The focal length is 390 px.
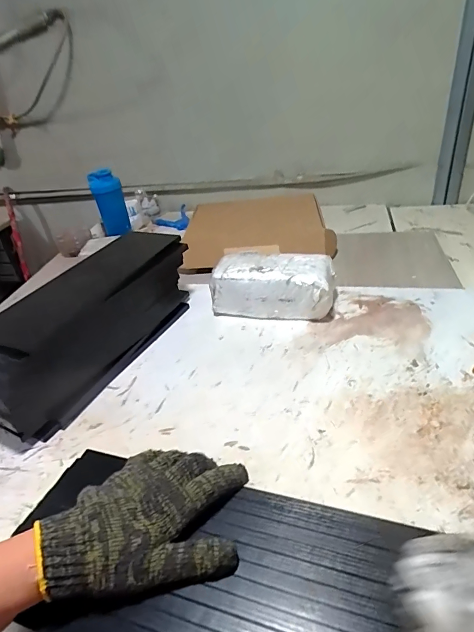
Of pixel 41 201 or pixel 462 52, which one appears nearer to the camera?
pixel 462 52

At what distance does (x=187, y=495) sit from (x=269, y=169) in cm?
115.0

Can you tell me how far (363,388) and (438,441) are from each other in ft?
0.430

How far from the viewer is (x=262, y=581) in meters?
0.295

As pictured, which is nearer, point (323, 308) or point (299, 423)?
point (299, 423)

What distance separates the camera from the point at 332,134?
113.5 centimetres

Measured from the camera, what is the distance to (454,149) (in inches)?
44.81

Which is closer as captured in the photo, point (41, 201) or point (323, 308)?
point (323, 308)

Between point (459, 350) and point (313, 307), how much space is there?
26.3 cm

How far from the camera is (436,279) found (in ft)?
2.920

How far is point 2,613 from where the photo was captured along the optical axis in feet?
0.887

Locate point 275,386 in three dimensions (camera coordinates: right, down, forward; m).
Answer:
(0.066, 0.119, 0.661)

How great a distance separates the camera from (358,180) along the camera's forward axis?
1.311 metres

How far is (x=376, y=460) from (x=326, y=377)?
0.548ft

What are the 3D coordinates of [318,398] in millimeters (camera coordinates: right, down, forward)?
(130, 131, 621)

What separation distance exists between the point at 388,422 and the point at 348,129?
0.898m

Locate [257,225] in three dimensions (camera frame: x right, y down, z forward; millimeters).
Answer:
(51, -223, 971)

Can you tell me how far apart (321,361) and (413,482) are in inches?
9.92

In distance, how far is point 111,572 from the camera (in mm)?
280

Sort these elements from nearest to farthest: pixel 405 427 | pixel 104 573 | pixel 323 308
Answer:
1. pixel 104 573
2. pixel 405 427
3. pixel 323 308

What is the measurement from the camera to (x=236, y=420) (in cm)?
60.7

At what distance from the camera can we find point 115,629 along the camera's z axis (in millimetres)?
277

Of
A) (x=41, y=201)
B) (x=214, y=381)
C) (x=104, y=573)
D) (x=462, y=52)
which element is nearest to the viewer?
(x=104, y=573)
